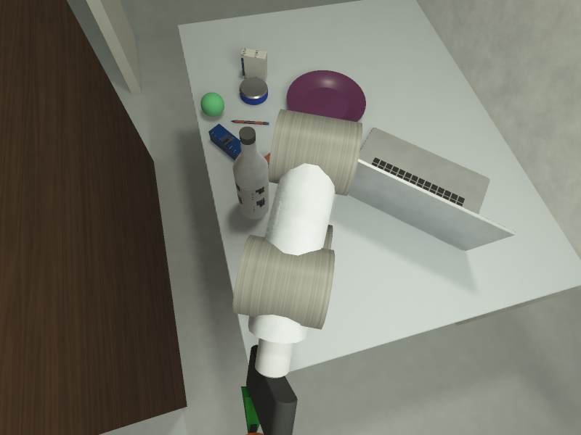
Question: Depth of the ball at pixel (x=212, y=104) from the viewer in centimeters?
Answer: 98.0

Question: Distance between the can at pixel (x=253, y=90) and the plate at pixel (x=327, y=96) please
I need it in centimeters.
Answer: 22.6

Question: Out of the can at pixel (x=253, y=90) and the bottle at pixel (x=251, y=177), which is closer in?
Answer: bottle

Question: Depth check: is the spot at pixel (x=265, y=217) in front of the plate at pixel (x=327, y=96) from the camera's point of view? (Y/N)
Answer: Y.

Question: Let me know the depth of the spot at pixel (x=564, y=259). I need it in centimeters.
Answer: 89.8

